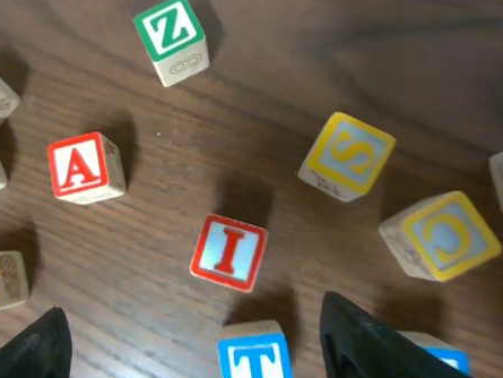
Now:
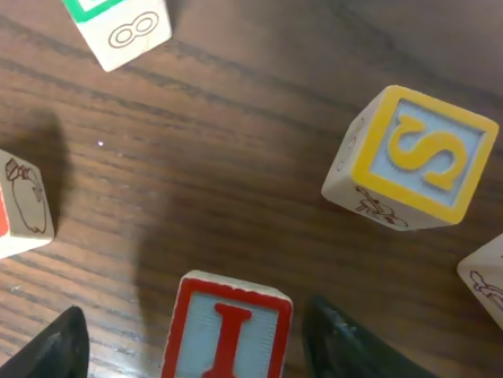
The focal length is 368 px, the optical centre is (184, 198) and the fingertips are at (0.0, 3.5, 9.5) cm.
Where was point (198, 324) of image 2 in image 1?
[214, 239]
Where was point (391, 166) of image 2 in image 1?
[332, 160]
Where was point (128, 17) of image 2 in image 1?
[183, 57]
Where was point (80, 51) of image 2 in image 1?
[149, 72]
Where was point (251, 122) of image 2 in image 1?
[256, 126]
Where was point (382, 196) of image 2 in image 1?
[325, 177]
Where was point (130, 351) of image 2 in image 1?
[170, 264]
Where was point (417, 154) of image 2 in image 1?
[346, 154]
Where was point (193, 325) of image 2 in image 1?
[211, 239]
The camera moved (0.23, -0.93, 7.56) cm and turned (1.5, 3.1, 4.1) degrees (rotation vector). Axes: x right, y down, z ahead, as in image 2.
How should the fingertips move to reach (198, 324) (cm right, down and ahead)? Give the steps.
In image 1: (214, 239)
Lens distortion: small
Corrected for the turn = (214, 239) rotated by (-1.5, -3.1, -4.1) degrees = (197, 247)
Shift in y = 247 − 324 = -77 px
Pixels from centre = 247 − 198 = 49 px
Depth = (focal length × move down − pixels from centre × move ahead) / shift = (368 × (-0.93) − 49 × 7.56) / (-77) = (-342.24 − 370.44) / (-77) = -712.68 / (-77) = 9.3 cm
Right of the camera = (x − centre x) × depth / focal length = (198 − 184) × 9.3 / 368 = 0.4 cm
Down from the camera = (y − centre y) × depth / focal length = (324 − 198) × 9.3 / 368 = 3.2 cm
Offset = (right, down, depth) − fingertips = (0.4, 3.2, 9.3) − (0.0, 3.5, 9.5) = (0.4, -0.3, -0.2) cm
Between the fingers? yes
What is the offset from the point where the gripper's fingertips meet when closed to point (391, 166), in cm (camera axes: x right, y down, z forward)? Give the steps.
In image 1: (332, 160)
Lens distortion: small
Corrected for the turn = (332, 160) rotated by (-1.5, -3.1, -4.1) degrees = (306, 161)
Shift in x = 306 − 391 = -85 px
Pixels from centre = 306 − 184 = 122 px
Depth = (focal length × move right − pixels from centre × move ahead) / shift = (368 × 0.23 − 122 × 7.56) / (-85) = (84.64 − 922.32) / (-85) = -837.68 / (-85) = 9.9 cm
Right of the camera = (x − centre x) × depth / focal length = (391 − 184) × 9.9 / 368 = 5.6 cm
Down from the camera = (y − centre y) × depth / focal length = (166 − 198) × 9.9 / 368 = -0.9 cm
Offset = (right, down, depth) − fingertips = (5.6, -0.9, 9.9) − (0.0, 3.5, 9.5) = (5.6, -4.4, 0.4) cm
Between the fingers? no
